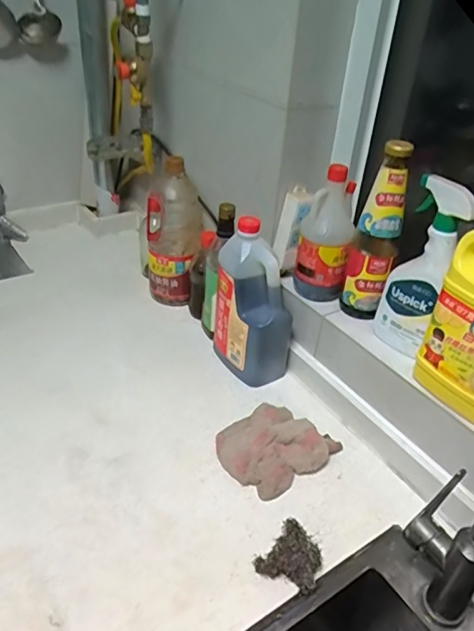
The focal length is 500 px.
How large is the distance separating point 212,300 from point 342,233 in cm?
26.5

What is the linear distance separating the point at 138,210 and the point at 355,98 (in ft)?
2.698

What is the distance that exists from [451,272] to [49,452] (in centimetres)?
59.0

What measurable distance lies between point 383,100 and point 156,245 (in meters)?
0.507

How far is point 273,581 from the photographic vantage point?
0.588 meters

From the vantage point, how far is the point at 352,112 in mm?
802

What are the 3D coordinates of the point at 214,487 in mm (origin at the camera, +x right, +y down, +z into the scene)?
(-30, 236, 685)

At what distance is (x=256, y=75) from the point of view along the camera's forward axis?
0.982 meters

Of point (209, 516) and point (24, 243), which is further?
point (24, 243)

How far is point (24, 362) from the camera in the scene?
0.923 meters

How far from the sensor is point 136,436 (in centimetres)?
74.8

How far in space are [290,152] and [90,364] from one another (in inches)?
20.06

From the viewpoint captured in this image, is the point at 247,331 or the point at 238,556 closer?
the point at 238,556

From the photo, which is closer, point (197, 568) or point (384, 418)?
point (197, 568)

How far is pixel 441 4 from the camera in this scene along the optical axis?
1.925 metres

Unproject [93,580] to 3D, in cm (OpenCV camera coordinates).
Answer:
(-16.4, 30.2, 57.1)

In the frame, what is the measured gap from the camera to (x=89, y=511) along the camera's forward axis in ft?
2.119

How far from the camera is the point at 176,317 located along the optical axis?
1.032m

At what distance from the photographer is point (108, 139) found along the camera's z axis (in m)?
1.333

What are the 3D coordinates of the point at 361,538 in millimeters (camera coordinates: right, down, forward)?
(160, 288, 645)

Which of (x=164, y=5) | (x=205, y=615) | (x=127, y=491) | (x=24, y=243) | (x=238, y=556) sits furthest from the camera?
(x=24, y=243)

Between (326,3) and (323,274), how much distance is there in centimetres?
38.8

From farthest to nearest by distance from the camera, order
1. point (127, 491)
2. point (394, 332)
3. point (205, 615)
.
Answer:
point (394, 332) > point (127, 491) > point (205, 615)
